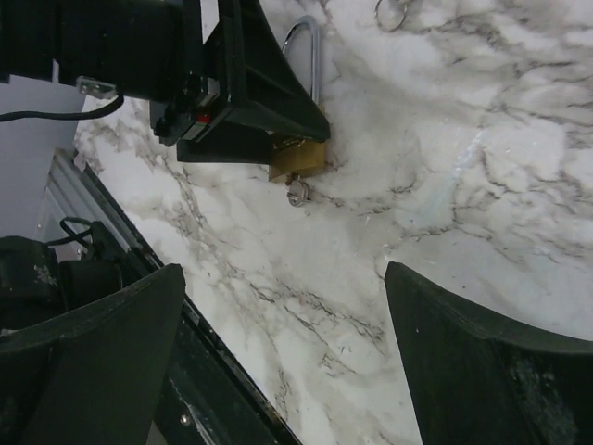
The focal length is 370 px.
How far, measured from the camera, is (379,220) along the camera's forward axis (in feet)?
0.81

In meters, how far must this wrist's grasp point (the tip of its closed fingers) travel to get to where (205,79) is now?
0.11

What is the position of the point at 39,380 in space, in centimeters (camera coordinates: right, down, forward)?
(-4.7, 2.8, 6.5)

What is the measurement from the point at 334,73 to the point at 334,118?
0.111ft

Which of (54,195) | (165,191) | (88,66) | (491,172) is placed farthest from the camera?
(54,195)

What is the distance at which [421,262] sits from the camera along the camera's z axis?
22.9 centimetres

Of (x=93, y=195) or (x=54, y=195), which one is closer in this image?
(x=93, y=195)

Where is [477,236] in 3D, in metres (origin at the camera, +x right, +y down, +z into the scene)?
(0.103, 0.007, 0.209)

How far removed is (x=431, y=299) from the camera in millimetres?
101

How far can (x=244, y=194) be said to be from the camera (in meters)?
0.33

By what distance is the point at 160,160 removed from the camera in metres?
0.41

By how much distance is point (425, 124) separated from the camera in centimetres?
23.0

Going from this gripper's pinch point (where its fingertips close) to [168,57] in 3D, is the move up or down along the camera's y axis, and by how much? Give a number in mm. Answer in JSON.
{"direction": "up", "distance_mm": 111}

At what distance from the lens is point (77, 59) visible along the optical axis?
0.581 feet

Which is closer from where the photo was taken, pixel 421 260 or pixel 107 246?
pixel 421 260

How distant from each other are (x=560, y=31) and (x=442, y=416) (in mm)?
206

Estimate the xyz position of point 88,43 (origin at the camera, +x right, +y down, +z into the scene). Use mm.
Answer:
(-103, -89, 176)

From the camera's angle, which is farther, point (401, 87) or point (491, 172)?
point (401, 87)

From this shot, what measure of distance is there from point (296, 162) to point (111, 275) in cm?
28.4

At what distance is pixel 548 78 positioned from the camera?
0.19 m

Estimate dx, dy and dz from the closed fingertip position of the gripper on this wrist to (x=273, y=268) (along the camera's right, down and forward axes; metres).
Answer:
(-0.015, 0.017, 0.153)

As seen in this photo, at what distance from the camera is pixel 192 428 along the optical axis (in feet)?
1.16

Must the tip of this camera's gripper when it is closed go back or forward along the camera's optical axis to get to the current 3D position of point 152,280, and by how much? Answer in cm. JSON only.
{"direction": "back", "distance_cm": 2.6}

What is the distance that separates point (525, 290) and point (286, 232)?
0.554 feet

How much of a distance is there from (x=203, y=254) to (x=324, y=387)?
0.17 metres

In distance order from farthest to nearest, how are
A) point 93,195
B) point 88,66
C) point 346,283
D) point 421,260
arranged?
point 93,195, point 346,283, point 421,260, point 88,66

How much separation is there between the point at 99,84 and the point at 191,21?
2.33 inches
